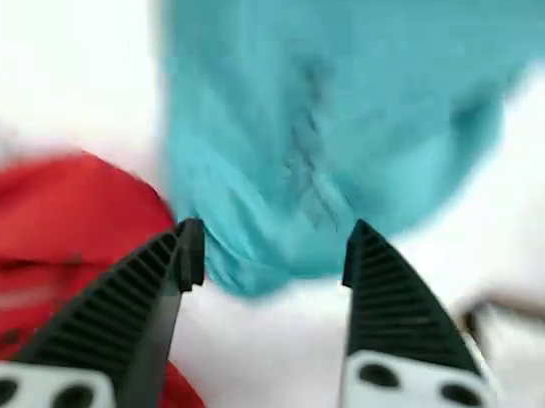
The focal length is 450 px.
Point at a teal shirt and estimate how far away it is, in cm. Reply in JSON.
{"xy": [343, 63], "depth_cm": 20.1}
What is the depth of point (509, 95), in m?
0.205
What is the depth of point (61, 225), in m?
0.184
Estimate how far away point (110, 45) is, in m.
0.206
